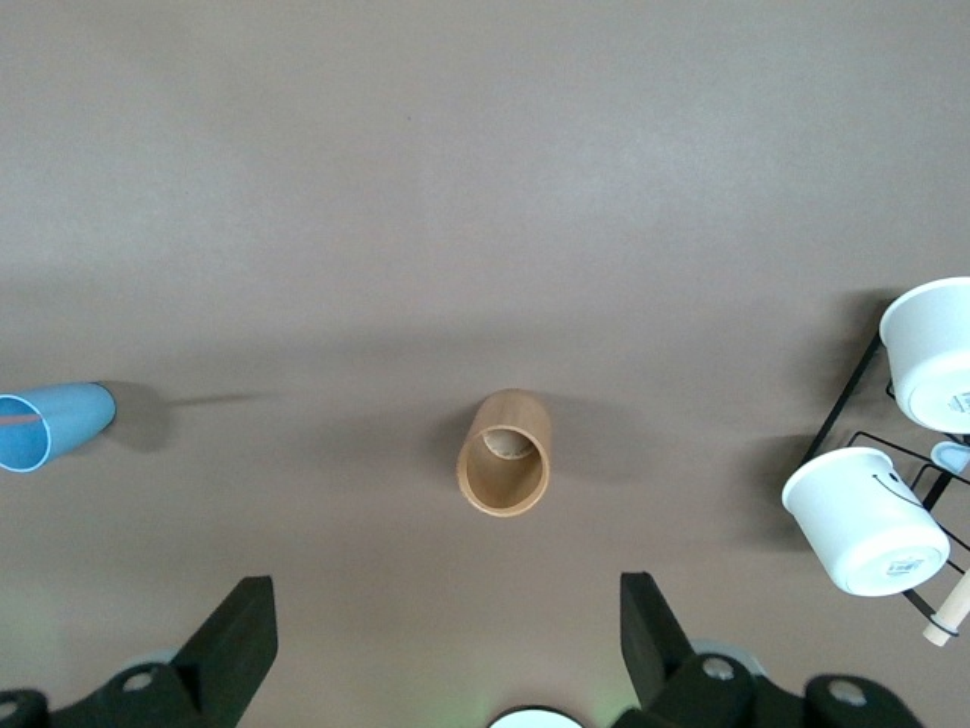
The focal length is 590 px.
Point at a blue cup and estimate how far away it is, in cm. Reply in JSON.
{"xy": [55, 417], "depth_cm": 55.8}
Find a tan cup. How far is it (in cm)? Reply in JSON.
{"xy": [503, 458], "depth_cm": 58.7}
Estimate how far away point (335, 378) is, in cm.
62.3
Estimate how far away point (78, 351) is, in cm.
64.6
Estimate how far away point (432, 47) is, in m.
0.535
